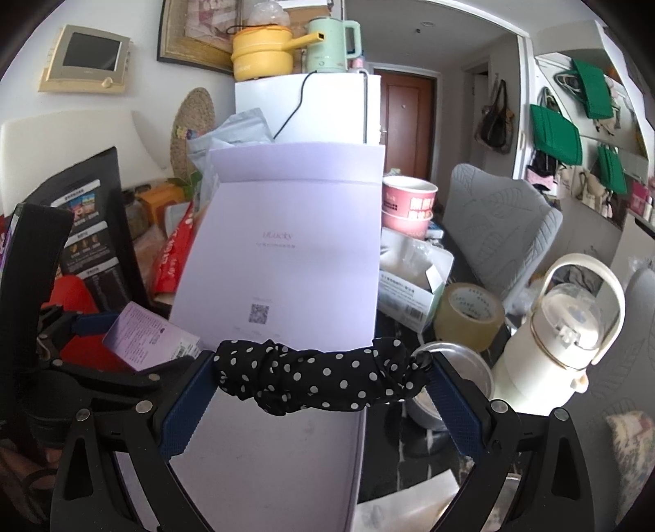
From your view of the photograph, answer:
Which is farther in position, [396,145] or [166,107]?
[396,145]

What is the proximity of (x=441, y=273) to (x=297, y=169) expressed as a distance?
226mm

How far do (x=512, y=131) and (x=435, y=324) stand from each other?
6.053 feet

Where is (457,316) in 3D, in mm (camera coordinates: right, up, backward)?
(175, -48, -290)

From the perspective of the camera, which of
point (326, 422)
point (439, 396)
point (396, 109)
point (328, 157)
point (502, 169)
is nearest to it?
point (439, 396)

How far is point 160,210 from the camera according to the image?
1.332 feet

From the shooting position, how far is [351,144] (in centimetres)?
25.5

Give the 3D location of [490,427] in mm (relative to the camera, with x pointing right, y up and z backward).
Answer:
(53, -47, -56)

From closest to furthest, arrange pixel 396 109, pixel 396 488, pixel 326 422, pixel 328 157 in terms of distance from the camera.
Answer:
pixel 396 488 → pixel 326 422 → pixel 328 157 → pixel 396 109

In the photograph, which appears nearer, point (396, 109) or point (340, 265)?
point (340, 265)

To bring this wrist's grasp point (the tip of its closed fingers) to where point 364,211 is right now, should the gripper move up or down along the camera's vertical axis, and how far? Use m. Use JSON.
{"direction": "up", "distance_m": 0.113}

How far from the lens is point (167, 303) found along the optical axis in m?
0.272

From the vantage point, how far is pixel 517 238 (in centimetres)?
37.5

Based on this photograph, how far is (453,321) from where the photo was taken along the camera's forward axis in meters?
0.297

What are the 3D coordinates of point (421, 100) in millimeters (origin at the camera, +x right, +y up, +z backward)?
(1388, 2516, -2681)

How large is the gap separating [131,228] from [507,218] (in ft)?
2.454

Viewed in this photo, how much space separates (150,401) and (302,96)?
2.848 feet

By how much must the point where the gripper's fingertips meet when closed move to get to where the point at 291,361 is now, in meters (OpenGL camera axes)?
(-0.014, 0.003, 0.030)

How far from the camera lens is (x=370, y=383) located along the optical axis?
89 mm

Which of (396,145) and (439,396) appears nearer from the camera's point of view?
(439,396)

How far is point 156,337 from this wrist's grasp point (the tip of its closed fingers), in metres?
0.135

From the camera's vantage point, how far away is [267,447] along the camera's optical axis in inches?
7.80

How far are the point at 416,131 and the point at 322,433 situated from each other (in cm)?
380.9

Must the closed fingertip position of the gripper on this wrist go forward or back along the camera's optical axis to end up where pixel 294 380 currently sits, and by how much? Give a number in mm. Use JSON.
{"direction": "back", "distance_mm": 36}

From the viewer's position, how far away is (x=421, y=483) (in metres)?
0.161

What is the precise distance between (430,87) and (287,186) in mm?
3744

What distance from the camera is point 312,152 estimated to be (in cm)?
27.1
